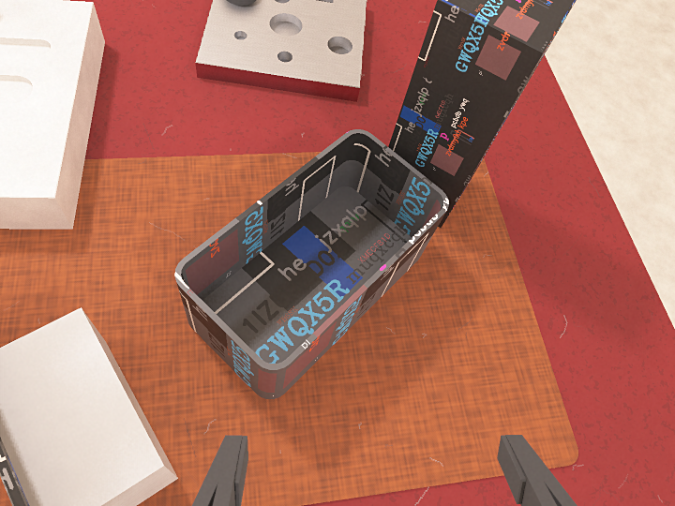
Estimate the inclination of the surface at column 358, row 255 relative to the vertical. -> 90°
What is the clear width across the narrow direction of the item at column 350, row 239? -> 0.074 m
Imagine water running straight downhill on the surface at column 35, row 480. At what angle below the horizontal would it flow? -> 0°
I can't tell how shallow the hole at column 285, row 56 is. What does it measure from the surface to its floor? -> 0.008 m
